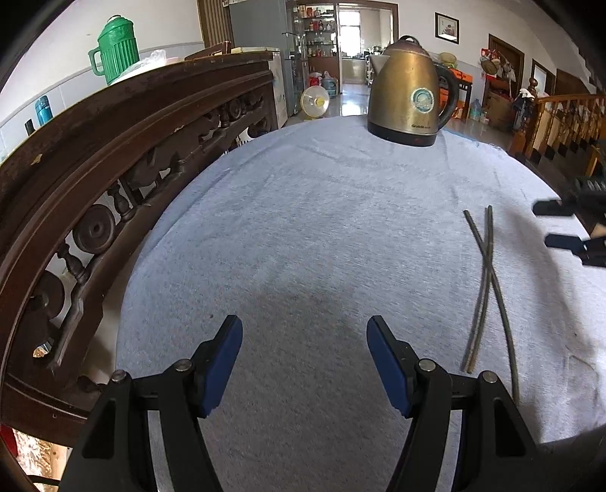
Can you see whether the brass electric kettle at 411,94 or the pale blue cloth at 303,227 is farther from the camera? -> It's the brass electric kettle.
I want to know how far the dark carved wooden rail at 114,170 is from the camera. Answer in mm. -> Around 193 millimeters.
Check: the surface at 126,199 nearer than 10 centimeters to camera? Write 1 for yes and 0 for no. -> 0
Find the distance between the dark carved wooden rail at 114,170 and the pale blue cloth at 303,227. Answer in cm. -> Around 24.3 centimeters, point to point.
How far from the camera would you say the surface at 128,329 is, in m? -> Close to 0.173 meters.
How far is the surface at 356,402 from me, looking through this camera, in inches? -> The camera is 5.2 inches from the surface at 356,402.
